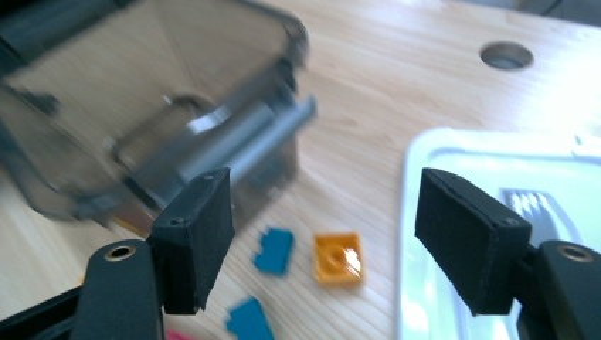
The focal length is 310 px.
Looking at the teal brick at column 274, row 250 and the container at column 142, row 106, the camera sits closer to the teal brick.
From one end to the other, the teal brick at column 274, row 250 is roughly 0.032 m.
Straight-line distance, the orange brick at column 339, row 258 to the teal brick at column 274, row 250: 0.047 m.
